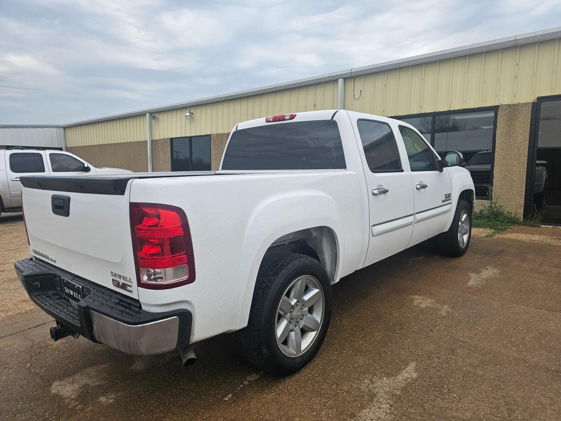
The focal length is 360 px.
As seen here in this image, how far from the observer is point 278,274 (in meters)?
2.24

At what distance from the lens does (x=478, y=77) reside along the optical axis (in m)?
7.74

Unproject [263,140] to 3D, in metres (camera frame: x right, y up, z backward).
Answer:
(-0.17, 0.73, -3.72)

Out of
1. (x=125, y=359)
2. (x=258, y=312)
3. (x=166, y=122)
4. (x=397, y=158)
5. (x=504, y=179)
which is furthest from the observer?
(x=166, y=122)

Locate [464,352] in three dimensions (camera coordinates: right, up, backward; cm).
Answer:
(136, -105, -266)

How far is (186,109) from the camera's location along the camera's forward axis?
45.4 feet

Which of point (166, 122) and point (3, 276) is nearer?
point (3, 276)

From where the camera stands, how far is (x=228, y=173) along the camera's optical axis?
3.52 m

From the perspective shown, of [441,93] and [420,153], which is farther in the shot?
[441,93]

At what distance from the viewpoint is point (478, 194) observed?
841 cm

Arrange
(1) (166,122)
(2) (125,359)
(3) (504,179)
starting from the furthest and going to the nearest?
1. (1) (166,122)
2. (3) (504,179)
3. (2) (125,359)

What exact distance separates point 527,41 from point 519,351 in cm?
683

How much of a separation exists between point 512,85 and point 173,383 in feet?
27.2

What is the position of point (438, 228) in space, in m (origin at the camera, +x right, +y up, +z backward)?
(1.98, -0.23, -4.52)

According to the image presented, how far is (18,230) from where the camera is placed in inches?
313

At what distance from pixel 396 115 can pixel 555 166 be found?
21.6 feet

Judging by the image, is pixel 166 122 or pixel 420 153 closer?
pixel 420 153

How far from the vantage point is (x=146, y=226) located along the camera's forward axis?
174 centimetres

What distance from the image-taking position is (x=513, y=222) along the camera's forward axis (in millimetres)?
7707

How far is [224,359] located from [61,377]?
1101 millimetres

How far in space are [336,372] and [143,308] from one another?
1391 mm

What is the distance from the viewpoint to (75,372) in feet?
8.31

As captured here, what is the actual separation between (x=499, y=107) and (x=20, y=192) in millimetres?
11266
